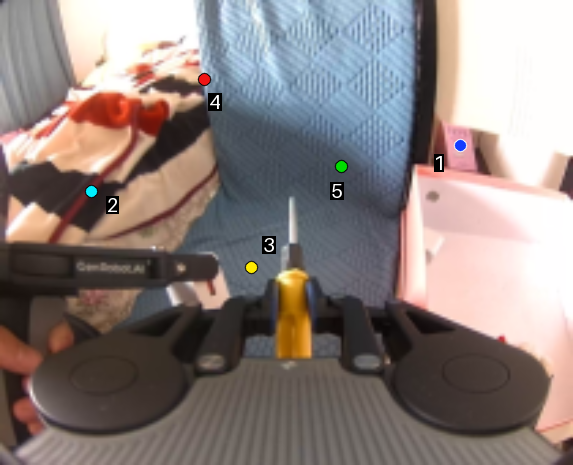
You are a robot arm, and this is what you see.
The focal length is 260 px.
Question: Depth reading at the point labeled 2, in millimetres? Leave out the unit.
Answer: 294

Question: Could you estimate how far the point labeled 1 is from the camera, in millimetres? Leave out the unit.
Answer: 1036

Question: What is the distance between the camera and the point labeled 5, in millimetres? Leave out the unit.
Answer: 425

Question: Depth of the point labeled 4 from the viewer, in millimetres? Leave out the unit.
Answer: 405

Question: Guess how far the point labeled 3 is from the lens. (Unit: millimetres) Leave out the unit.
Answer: 391

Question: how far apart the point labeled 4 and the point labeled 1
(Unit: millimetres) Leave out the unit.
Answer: 1149

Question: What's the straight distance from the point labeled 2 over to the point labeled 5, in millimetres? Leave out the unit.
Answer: 386

